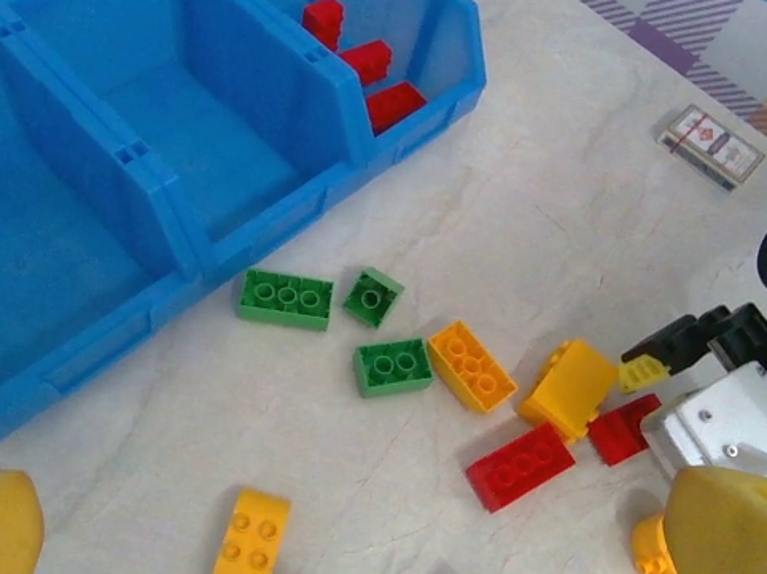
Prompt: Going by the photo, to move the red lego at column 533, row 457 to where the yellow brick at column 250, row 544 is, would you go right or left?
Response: left

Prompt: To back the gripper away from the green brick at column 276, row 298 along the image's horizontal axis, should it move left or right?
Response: right

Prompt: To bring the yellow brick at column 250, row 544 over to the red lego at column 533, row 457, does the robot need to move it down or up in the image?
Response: up

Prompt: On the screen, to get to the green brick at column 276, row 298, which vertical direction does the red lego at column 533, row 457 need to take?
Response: up

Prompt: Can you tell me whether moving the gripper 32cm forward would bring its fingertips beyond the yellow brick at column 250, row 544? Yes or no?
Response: yes

